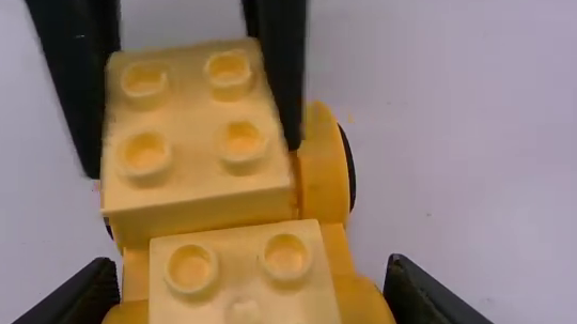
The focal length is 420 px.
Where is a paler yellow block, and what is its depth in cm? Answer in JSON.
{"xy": [242, 298], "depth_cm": 6.8}
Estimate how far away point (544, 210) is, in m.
0.120
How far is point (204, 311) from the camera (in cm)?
6.7
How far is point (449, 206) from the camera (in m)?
0.121
